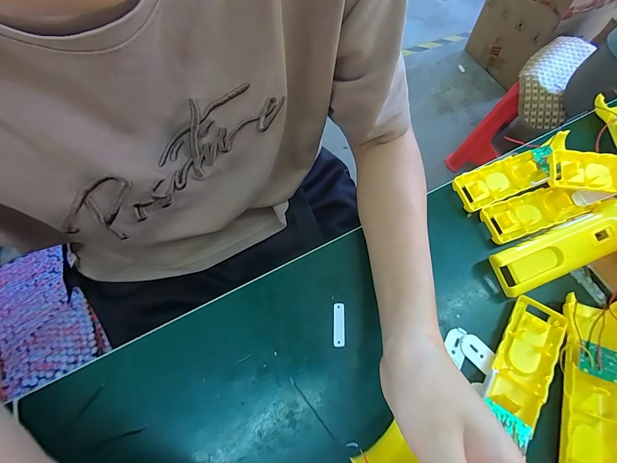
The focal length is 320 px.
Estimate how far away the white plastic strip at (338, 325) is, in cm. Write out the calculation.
Edges: (339, 302), (338, 347)
Real size ~ 4.1 cm
Size in the image = sqrt((339 - 338)**2 + (347 - 302)**2) = 45 px
Depth = focal length * real size / size in the image = 320 * 4.1 / 45 = 29.2 cm
